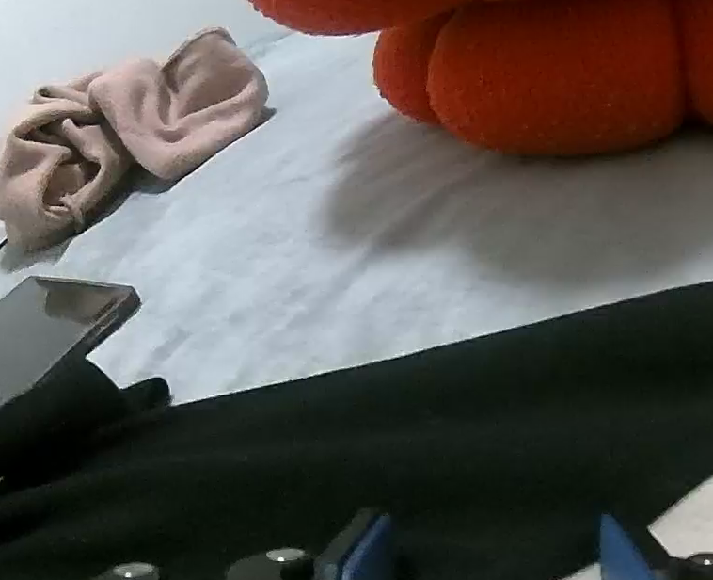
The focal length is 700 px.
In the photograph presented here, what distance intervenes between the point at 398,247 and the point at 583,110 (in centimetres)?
9.9

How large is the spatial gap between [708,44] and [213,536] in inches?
9.92

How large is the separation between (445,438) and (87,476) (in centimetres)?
11.4

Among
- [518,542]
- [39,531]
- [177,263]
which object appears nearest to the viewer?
[518,542]

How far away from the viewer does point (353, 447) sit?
0.164 metres

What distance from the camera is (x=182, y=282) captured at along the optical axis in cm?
38.6

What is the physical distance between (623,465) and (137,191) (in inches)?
23.61

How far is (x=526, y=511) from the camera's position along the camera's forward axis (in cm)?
13.6

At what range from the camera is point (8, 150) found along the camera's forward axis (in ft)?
1.929

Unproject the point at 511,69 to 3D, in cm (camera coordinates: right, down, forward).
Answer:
(6.4, -9.6, 28.7)

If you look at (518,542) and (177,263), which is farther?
(177,263)

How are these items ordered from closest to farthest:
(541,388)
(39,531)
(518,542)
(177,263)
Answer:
(518,542) → (541,388) → (39,531) → (177,263)

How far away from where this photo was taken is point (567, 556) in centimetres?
12.5

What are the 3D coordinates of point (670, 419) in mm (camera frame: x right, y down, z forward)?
(68, 28, 140)

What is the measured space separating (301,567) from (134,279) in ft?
1.200

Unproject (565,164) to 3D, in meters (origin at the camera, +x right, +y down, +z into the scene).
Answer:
(0.094, -0.059, 0.308)

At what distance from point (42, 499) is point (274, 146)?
1.278ft

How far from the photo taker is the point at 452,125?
0.340 metres

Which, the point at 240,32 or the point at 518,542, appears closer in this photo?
the point at 518,542

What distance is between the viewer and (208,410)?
22.7 cm

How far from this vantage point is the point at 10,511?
20.9 centimetres

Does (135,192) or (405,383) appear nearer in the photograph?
(405,383)

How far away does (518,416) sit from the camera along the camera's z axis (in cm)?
15.9
